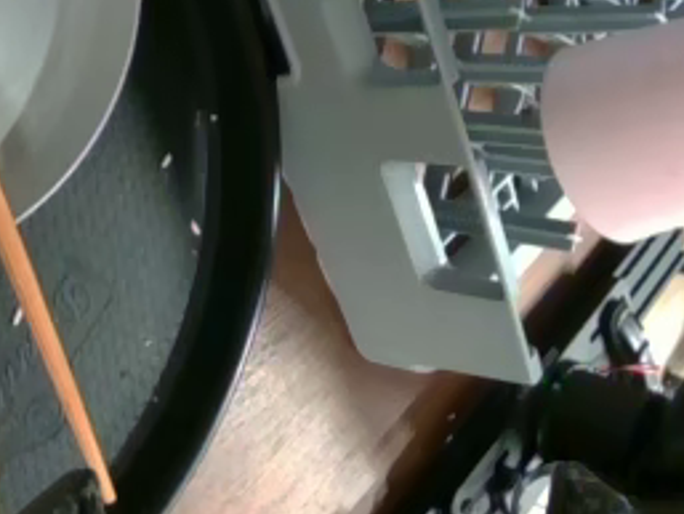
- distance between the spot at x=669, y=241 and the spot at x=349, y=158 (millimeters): 358
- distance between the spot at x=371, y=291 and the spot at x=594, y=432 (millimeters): 176
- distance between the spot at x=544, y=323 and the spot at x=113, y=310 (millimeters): 310
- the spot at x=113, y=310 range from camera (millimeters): 328
